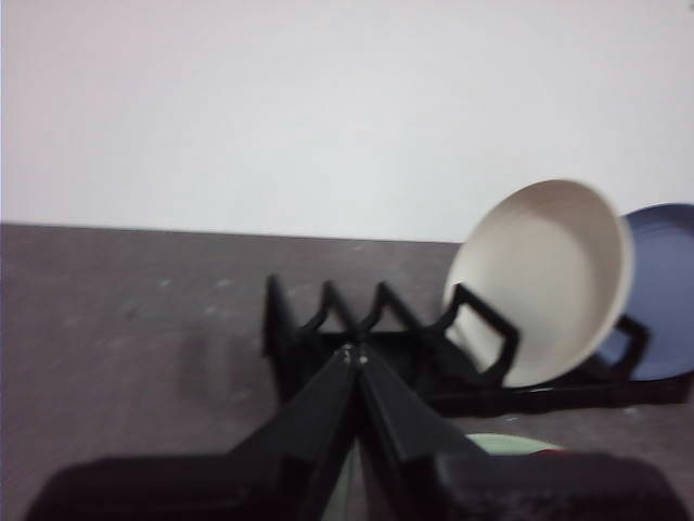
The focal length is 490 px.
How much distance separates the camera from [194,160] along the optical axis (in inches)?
27.71

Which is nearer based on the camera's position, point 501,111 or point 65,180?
point 65,180

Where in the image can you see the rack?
(325, 326)

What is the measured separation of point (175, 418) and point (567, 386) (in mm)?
328

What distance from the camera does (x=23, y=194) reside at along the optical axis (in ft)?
2.163

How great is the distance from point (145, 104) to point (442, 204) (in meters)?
0.482

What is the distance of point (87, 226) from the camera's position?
2.287 ft

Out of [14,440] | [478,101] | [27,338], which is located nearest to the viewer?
[14,440]

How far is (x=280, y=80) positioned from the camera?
68.9 centimetres

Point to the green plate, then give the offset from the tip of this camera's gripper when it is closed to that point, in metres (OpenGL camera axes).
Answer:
(510, 443), offset (0.110, -0.102, -0.217)

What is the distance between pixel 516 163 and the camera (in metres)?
0.849

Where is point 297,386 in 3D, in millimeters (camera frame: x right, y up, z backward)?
(-41, -90, -353)

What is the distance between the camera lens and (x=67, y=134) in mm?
647

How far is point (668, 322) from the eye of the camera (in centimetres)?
47.5

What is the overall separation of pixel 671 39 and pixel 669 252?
496 mm

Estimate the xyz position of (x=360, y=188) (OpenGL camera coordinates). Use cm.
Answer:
(0.9, 11.7, -79.3)

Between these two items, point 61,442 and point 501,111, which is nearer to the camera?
point 61,442

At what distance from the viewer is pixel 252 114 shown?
0.699 meters

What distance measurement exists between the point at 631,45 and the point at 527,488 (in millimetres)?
933
